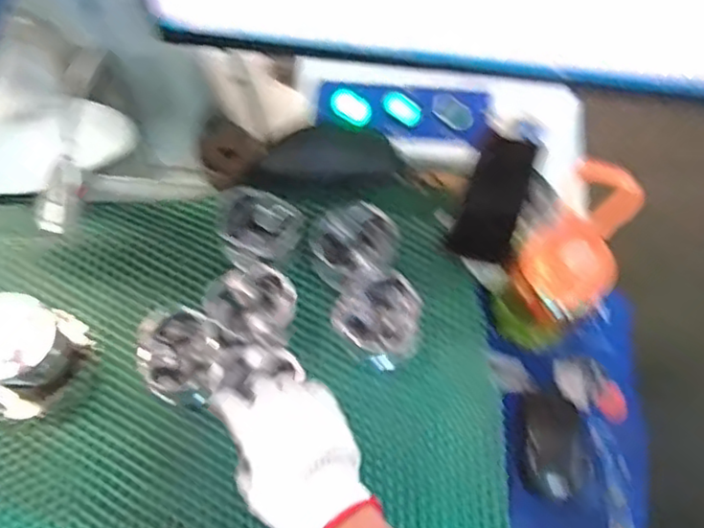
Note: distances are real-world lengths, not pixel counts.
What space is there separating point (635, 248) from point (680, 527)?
3.072 ft

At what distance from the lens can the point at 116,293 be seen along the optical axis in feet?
2.367

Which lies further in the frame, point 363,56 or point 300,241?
point 300,241

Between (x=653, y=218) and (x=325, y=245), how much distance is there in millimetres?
1960

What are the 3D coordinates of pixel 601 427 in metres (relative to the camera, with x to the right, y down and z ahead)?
(0.256, 0.171, 0.680)

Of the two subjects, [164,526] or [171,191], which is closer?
[164,526]

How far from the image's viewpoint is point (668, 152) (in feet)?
7.561

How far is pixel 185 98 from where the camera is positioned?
2.363 feet

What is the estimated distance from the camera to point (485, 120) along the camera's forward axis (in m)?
0.790

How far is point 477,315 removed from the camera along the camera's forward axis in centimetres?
72.5

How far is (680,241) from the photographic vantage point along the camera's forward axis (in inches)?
90.30

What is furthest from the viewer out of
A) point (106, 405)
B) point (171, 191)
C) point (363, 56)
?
point (171, 191)

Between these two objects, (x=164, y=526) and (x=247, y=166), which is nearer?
(x=164, y=526)

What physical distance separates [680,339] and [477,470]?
1881 millimetres

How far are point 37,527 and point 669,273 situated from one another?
220.9 centimetres

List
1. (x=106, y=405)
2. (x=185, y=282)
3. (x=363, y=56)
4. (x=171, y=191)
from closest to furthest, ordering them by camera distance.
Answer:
1. (x=363, y=56)
2. (x=106, y=405)
3. (x=185, y=282)
4. (x=171, y=191)

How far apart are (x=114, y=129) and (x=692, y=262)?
7.016ft

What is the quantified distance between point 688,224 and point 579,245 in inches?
75.98

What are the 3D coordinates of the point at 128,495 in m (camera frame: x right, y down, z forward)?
(-0.219, 0.227, 0.613)

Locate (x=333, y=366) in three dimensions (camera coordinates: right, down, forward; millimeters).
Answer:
(-20, 108, 679)

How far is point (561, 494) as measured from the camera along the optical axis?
2.062 ft

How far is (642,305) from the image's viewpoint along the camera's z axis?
233.3 cm

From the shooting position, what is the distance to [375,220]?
28.04 inches
